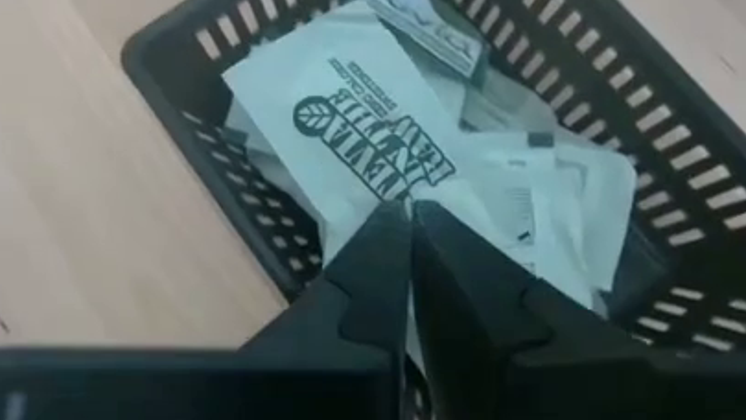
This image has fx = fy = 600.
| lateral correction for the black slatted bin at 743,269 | Right: 0.095 metres. |
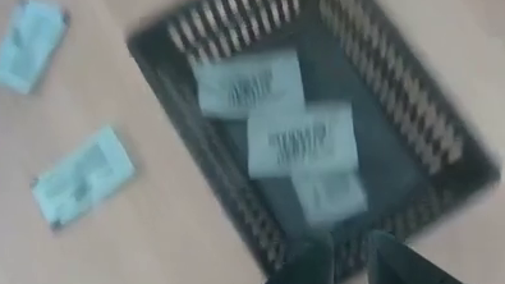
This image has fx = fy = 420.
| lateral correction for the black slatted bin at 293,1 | Left: 0.016 metres. |
